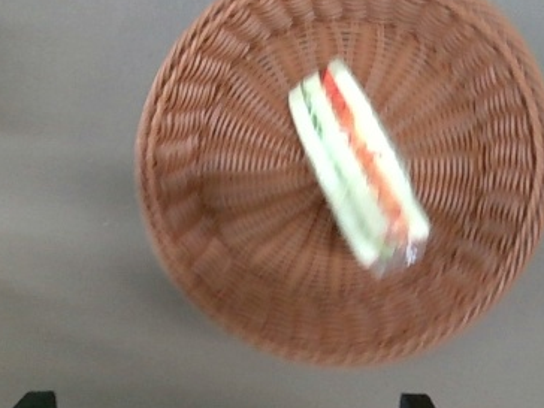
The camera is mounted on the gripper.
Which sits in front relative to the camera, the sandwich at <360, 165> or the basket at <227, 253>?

sandwich

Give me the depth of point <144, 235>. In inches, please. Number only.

18.9

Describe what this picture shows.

A wrapped sandwich with red and green filling lies in a round brown wicker basket on a plain grey surface.

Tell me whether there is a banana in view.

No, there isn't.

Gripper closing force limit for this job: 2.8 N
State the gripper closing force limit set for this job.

2.8 N

